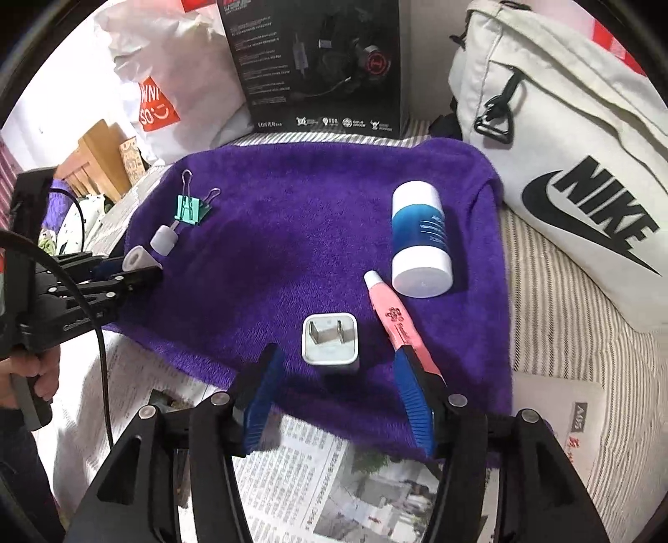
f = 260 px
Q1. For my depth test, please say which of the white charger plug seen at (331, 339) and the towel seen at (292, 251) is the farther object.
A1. towel

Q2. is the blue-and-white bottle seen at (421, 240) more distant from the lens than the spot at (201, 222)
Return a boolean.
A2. False

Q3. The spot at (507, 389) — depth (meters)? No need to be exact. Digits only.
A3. 0.09

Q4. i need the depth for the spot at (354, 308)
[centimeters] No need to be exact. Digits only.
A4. 16

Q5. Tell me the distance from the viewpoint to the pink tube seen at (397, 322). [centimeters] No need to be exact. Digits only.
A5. 14

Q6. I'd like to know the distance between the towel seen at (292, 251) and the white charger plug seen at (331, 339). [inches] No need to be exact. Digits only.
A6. 4

